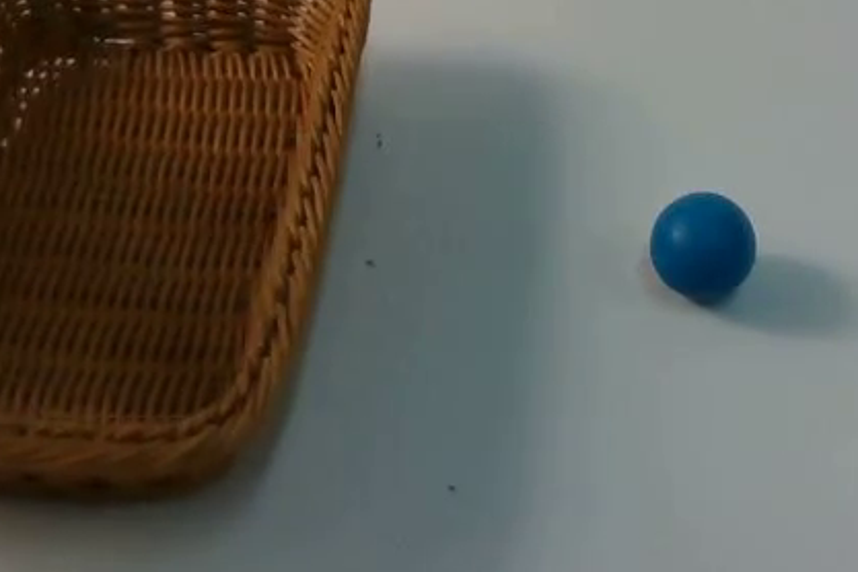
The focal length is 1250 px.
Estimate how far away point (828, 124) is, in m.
0.573
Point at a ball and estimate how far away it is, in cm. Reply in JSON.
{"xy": [704, 247], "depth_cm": 48.7}
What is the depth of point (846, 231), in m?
0.532
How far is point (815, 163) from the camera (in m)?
0.557
